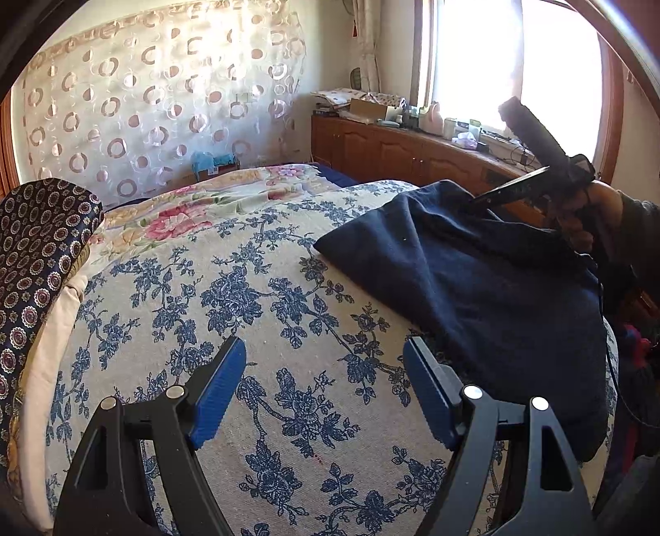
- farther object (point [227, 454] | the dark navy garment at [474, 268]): the dark navy garment at [474, 268]
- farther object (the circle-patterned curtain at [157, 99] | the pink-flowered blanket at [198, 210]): the circle-patterned curtain
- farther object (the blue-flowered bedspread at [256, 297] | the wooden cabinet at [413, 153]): the wooden cabinet
